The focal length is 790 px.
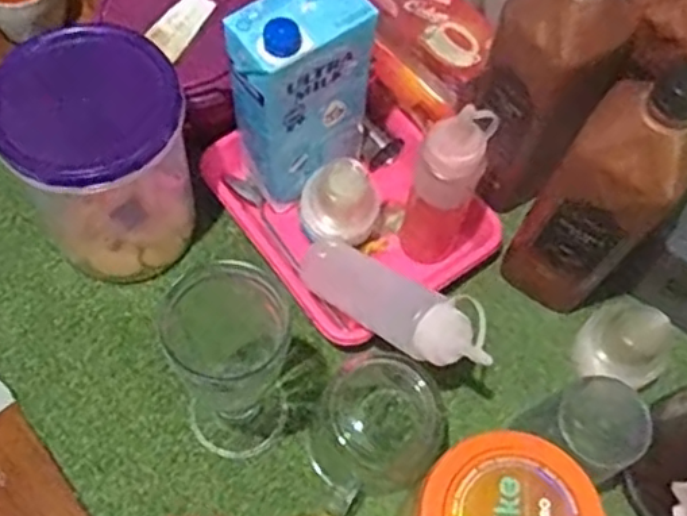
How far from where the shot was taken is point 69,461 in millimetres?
598

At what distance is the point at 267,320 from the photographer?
0.503m

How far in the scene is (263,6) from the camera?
55.4cm

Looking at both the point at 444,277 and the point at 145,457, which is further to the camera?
the point at 444,277

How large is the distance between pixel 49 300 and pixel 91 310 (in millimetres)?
37

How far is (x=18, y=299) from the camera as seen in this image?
0.653 metres

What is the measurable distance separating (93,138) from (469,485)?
0.332 metres

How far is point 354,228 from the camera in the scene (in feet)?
2.166

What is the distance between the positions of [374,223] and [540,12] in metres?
0.228

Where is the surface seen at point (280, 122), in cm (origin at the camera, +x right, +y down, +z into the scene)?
(-4.8, -10.1, 59.4)

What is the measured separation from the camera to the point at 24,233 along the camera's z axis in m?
0.681

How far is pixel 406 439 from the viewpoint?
0.613 m

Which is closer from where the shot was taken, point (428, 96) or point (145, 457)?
point (145, 457)

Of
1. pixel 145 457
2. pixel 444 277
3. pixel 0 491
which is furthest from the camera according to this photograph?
pixel 0 491

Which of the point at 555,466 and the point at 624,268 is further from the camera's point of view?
the point at 624,268

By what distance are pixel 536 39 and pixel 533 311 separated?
0.239 m

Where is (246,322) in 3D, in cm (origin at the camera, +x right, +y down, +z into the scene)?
(-6.2, 4.1, 49.7)

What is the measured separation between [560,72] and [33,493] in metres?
1.177

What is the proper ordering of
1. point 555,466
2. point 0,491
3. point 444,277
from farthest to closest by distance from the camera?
point 0,491 > point 444,277 > point 555,466

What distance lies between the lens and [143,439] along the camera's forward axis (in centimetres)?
61.0

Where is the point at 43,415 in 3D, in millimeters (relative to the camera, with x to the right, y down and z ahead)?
(-236, 124, 608)

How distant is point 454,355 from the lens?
55.6 cm

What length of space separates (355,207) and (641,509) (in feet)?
1.063
